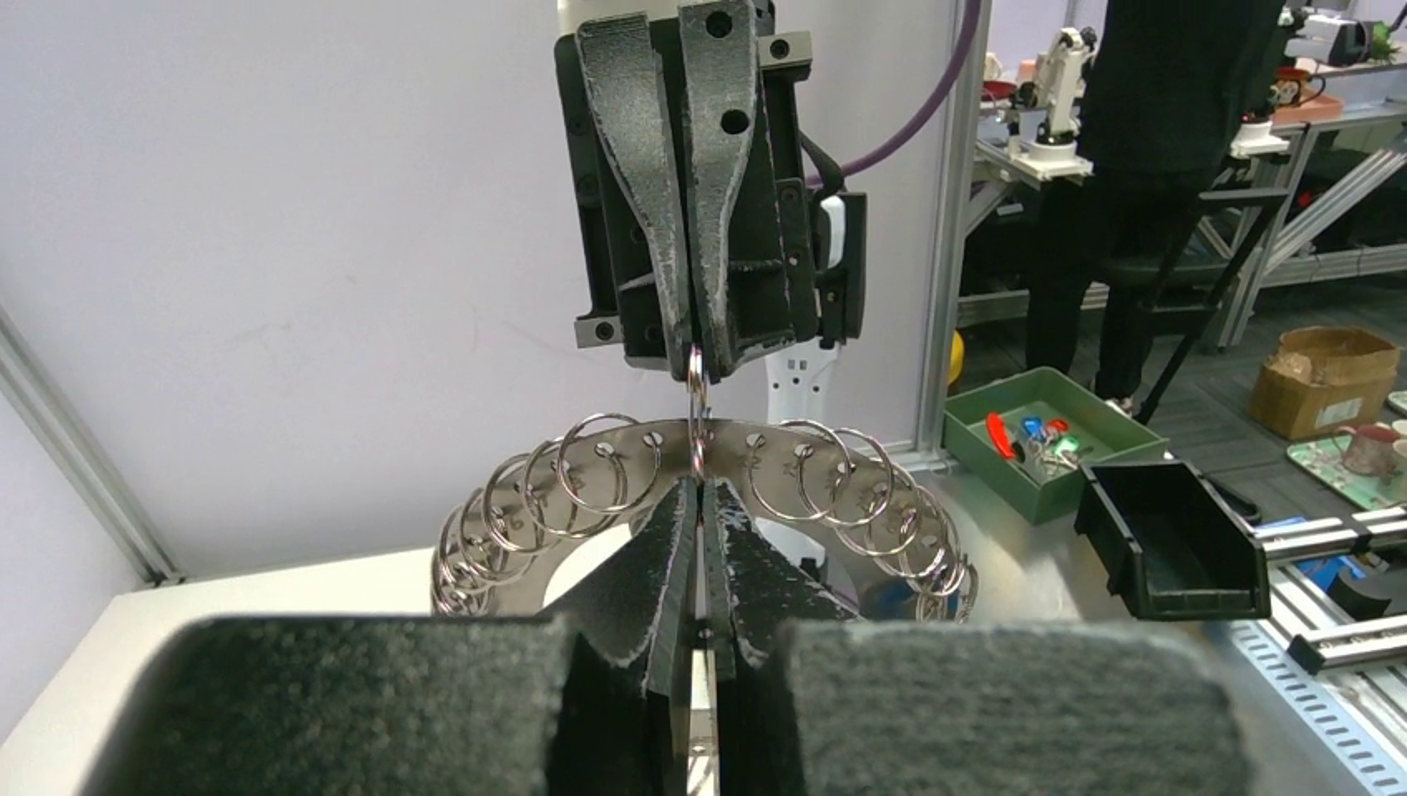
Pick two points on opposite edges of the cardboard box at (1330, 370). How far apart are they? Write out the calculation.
Real size ≈ 37.7 cm
Edge pixels: (1296, 440), (1351, 329)
Size in pixels = sqrt((1351 - 1296)^2 + (440 - 329)^2) = 124 px
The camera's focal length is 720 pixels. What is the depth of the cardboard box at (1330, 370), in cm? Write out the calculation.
Distance = focal length * real size / size in pixels = 720 * 37.7 / 124 = 218.9 cm
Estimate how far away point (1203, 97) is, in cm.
150.5
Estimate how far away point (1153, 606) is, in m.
0.680
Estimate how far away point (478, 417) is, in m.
0.857
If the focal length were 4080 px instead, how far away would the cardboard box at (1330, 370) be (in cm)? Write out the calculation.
Distance = focal length * real size / size in pixels = 4080 * 37.7 / 124 = 1240.5 cm
